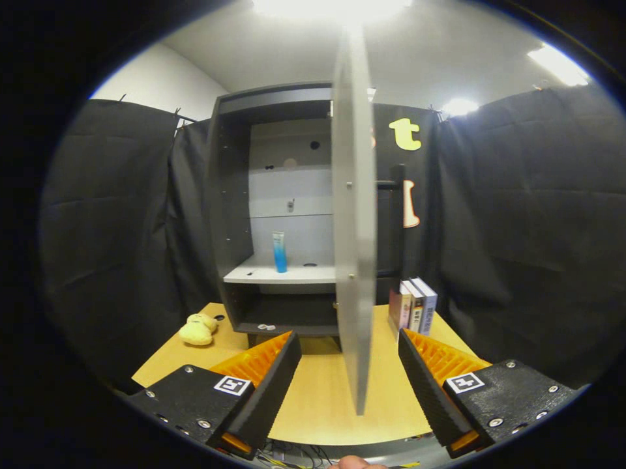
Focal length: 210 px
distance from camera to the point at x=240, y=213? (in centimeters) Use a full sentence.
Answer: Looking through the camera, the point at x=240, y=213 is about 74.7 centimeters away.
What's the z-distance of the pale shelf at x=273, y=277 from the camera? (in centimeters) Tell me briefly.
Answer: The pale shelf at x=273, y=277 sits 57.9 centimeters from the camera.
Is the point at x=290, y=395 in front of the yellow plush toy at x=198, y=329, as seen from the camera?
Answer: Yes
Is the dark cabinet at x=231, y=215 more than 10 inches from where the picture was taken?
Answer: Yes
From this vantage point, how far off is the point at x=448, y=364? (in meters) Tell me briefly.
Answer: The depth of the point at x=448, y=364 is 0.075 meters.
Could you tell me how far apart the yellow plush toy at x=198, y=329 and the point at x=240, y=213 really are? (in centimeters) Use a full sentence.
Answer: The real-world distance between the yellow plush toy at x=198, y=329 and the point at x=240, y=213 is approximately 53.0 centimeters.
